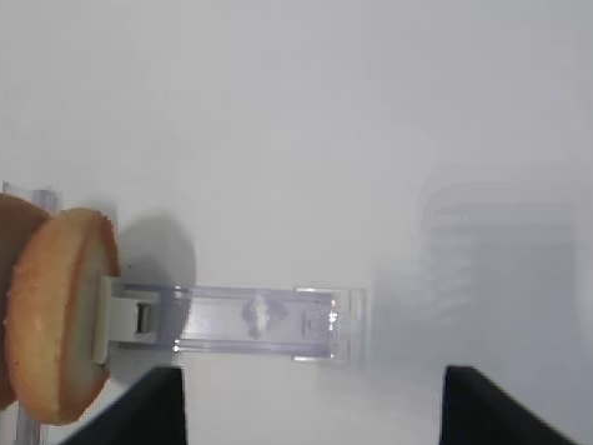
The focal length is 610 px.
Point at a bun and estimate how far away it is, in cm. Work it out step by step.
Position in the image: (56, 380)
Edges: (48, 423), (72, 209)
Size in pixels = √((72 - 48)² + (423 - 209)²) = 215 px
Actual size ≈ 8.7 cm
Depth = focal length × actual size / size in pixels = 610 × 8.7 / 215 = 24.7 cm
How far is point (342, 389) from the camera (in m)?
0.32
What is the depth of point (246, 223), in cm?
32.1
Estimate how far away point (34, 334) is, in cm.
22.9
